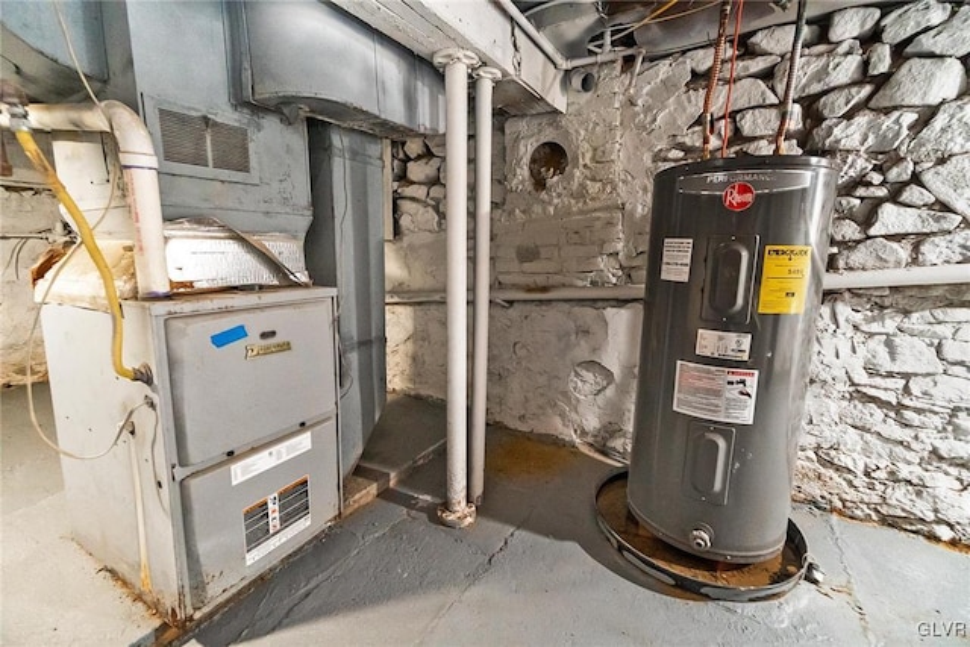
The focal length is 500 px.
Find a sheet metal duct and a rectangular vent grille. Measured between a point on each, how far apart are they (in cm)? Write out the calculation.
Sheet metal duct: pixel (352, 268), depth ≈ 231.5 cm
Rectangular vent grille: pixel (203, 141), depth ≈ 171.7 cm
Offset in the image plane ≈ 50.8 cm
Depth offset = 231.5 − 171.7 = 59.8 cm
Straight-line distance = √(offset in the image plane² + depth offset²) = √(50.8² + 59.8²) = 78.5 cm
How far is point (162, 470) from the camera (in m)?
1.53
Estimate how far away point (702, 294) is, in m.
1.71
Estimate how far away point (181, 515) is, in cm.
157.2
